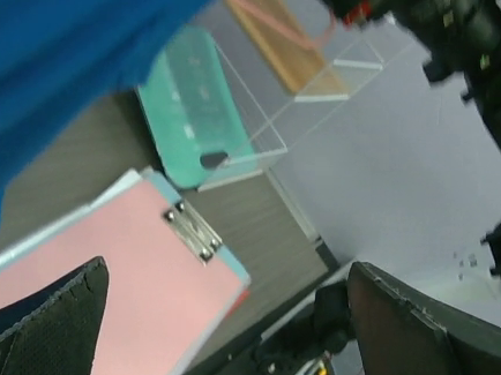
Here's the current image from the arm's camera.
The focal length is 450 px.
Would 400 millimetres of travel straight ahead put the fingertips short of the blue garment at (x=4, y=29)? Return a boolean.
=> false
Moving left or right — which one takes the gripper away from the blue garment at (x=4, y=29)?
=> right
